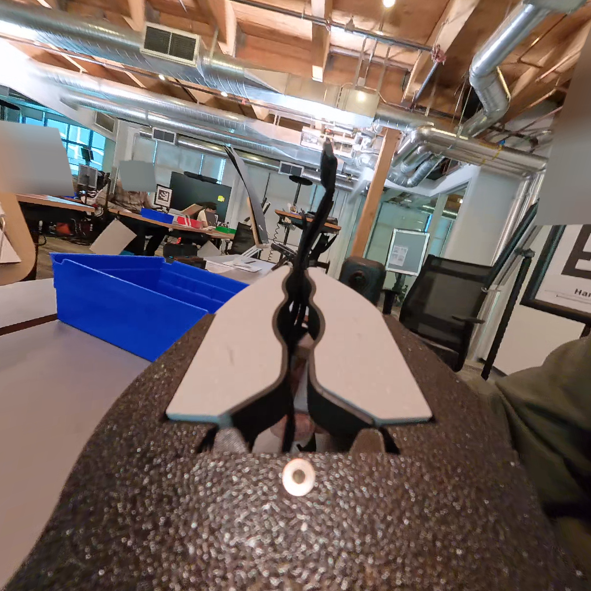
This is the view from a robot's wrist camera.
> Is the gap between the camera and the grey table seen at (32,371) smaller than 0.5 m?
Yes.
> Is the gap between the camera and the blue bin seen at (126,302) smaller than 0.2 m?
No.
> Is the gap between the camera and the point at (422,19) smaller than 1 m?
No.
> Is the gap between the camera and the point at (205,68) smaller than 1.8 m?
No.
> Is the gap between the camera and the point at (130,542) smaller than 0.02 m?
No.
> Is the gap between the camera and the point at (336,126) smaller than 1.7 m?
No.
